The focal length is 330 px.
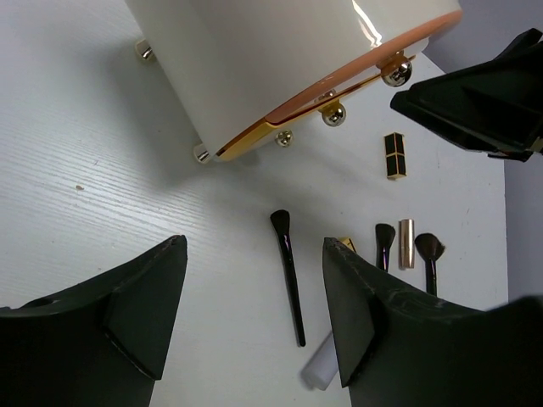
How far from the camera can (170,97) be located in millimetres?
376

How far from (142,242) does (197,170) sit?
100 mm

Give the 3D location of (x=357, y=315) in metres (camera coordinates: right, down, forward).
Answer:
(0.026, 0.030, 0.092)

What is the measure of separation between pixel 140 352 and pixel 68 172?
27.1cm

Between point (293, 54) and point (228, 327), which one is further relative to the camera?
point (228, 327)

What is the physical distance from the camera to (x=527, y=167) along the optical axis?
0.814 metres

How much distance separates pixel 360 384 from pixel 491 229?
79.3 cm

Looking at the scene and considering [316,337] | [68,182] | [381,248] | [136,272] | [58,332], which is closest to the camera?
[58,332]

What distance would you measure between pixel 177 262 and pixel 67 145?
0.813 ft

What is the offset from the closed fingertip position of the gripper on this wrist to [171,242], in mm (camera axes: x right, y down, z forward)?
(-32, -2, -16)

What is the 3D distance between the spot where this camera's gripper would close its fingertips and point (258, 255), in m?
0.260

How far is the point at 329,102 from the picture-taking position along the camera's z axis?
0.272m

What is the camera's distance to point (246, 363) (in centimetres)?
37.7

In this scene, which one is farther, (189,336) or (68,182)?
(189,336)

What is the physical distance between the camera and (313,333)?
432 millimetres

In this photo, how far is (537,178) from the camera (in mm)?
790

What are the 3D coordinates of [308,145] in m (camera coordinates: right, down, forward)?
(0.062, -0.087, 0.477)

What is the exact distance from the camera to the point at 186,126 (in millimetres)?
382

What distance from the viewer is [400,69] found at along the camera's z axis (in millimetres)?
250

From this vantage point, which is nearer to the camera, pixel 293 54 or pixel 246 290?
pixel 293 54

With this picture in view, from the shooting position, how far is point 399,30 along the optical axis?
0.655ft

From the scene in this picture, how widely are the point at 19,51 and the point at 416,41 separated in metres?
0.339

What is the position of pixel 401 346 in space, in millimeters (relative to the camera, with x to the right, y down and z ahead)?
(26, 26, 62)

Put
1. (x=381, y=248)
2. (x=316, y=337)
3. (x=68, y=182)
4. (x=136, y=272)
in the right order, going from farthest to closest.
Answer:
(x=381, y=248) > (x=316, y=337) > (x=68, y=182) > (x=136, y=272)

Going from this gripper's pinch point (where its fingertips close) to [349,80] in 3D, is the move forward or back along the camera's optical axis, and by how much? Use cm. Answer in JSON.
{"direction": "forward", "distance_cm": 6.9}

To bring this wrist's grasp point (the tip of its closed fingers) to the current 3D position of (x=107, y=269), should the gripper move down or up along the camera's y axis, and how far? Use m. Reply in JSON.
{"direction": "down", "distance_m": 0.043}

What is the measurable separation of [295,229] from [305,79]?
0.262 m
